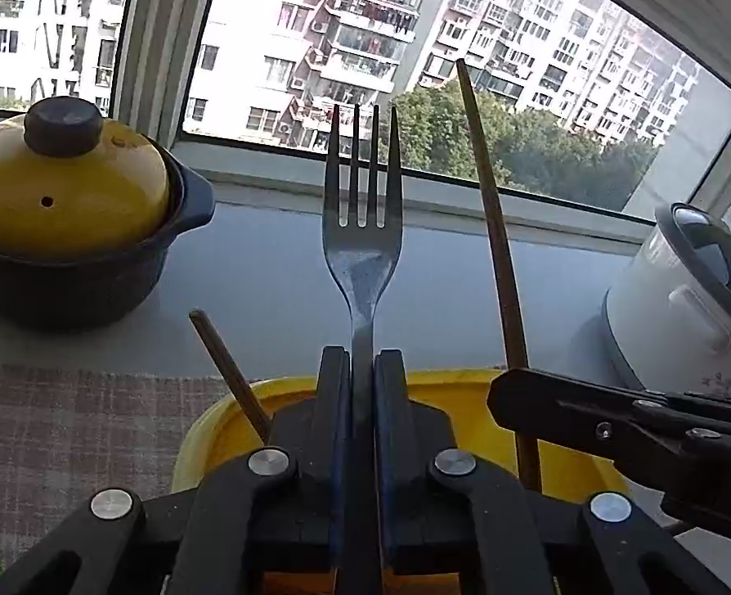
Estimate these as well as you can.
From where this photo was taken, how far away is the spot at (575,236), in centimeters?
67.2
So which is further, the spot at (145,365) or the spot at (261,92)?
spot at (261,92)
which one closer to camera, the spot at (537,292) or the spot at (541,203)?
spot at (537,292)
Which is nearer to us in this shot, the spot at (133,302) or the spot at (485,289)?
spot at (133,302)
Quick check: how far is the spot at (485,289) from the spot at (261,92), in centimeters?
29.0
